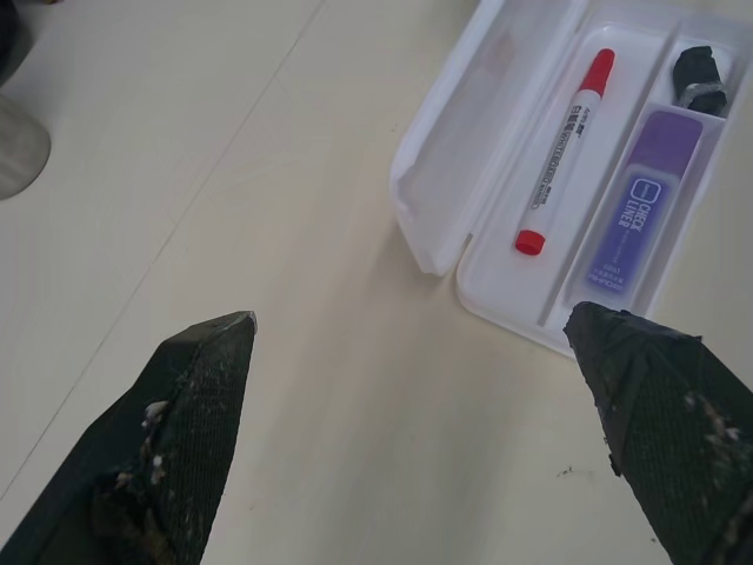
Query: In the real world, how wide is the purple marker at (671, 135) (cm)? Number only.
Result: 2.1
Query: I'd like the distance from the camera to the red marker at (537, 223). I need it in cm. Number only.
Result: 22.8
